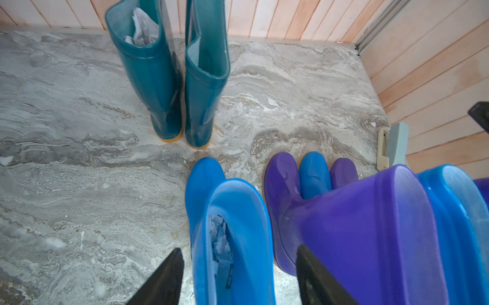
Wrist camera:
- How much more must the gripper move forward for its fingers to be level with the outermost teal boot at (211, 45)? Roughly is fine.
- 0.13 m
- Relative to the gripper's current aim, how far over and up or down is the outermost teal boot at (211, 45)? Roughly is fine.
- 0.03 m left and 0.10 m up
